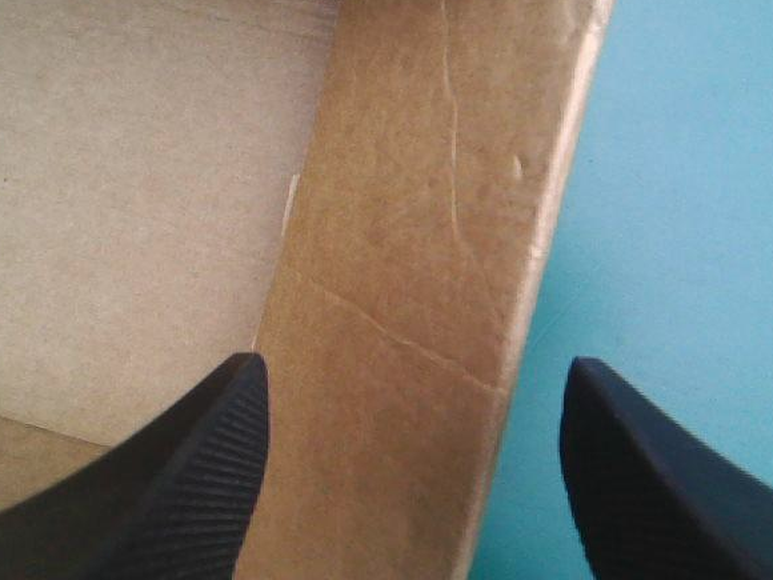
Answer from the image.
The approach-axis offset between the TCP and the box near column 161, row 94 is 134mm.
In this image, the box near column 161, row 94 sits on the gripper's left.
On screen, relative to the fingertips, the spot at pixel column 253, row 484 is lower.
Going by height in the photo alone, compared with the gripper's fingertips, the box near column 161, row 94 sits higher.
